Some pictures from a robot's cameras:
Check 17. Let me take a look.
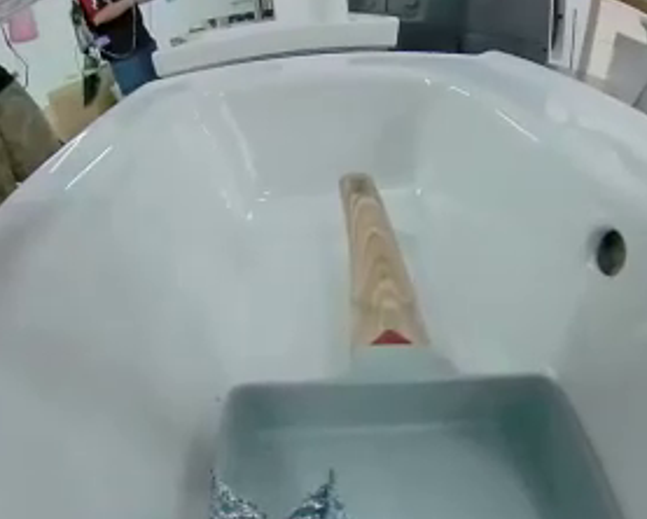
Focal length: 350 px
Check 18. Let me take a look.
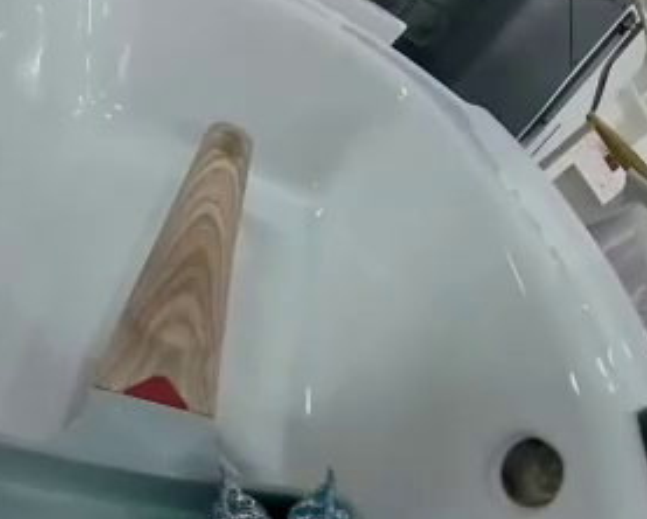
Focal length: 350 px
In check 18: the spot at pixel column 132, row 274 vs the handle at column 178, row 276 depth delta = 3.8 cm.
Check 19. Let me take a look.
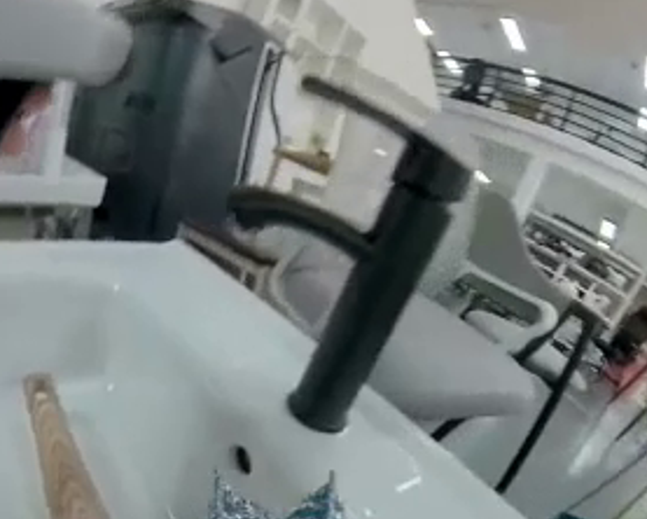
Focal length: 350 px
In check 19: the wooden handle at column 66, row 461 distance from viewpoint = 17.2 cm.
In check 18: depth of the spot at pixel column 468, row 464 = 9.3 cm.
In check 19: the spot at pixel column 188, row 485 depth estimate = 21.5 cm.
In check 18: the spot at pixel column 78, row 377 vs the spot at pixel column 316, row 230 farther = The spot at pixel column 316, row 230.
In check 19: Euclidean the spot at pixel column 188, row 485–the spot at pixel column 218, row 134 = 111.6 cm.
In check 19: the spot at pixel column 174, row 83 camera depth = 101.3 cm.
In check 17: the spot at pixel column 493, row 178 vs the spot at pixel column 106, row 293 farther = The spot at pixel column 493, row 178.
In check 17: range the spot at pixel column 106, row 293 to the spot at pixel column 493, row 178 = 23.7 cm.
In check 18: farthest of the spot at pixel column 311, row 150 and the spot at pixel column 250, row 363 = The spot at pixel column 311, row 150.
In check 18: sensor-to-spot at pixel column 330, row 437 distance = 13.9 cm.
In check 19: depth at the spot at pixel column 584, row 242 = 442.6 cm.
